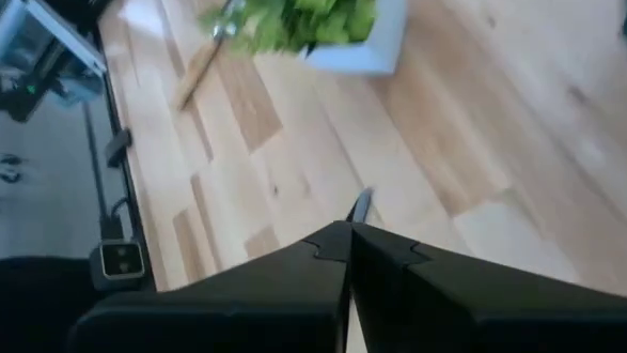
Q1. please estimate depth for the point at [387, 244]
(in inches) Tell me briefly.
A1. Roughly 3.1 in.

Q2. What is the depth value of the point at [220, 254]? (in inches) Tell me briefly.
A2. The point at [220, 254] sits about 13.7 in away.

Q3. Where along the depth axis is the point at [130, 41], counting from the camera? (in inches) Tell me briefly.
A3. Somewhere near 20.0 in.

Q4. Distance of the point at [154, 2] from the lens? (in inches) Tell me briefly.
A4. That's 19.2 in.

